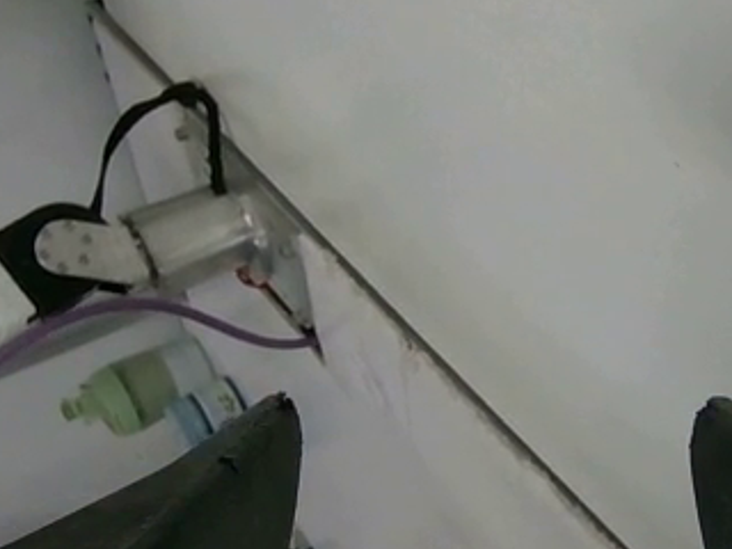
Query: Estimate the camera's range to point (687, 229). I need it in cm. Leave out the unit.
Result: 26.8
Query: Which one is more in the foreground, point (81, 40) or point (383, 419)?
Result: point (383, 419)
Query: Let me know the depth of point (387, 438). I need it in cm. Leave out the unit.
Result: 61.0
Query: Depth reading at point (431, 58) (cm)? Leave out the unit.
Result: 36.7
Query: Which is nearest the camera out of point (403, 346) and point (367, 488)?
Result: point (403, 346)
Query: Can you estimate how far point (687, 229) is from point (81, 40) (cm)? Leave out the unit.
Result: 79.1
